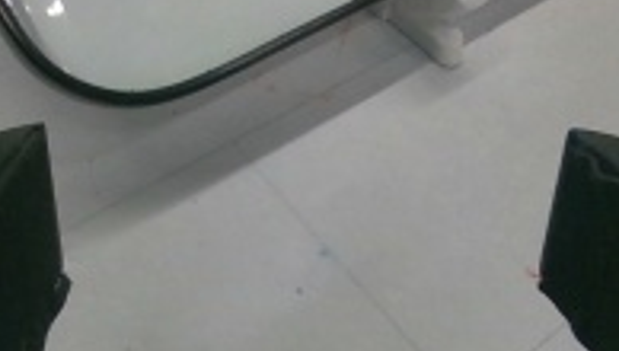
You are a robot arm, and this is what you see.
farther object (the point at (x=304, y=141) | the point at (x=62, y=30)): The point at (x=304, y=141)
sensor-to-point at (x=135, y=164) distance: 0.186 m
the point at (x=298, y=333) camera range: 0.161 m
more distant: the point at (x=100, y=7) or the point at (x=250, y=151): The point at (x=250, y=151)
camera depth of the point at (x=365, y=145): 0.198 m
